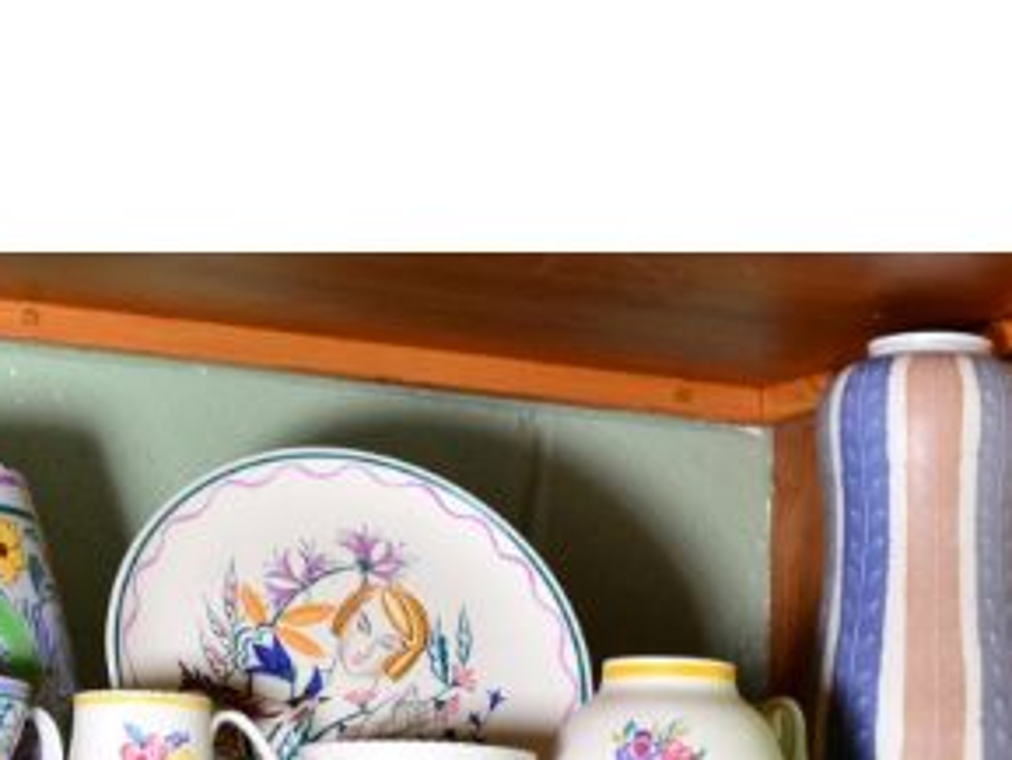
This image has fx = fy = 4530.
**Question:** Distance between the decorative plate at <344, 611> and the striped vase at <929, 628> please
Round it.
**Answer:** roughly 0.3 metres

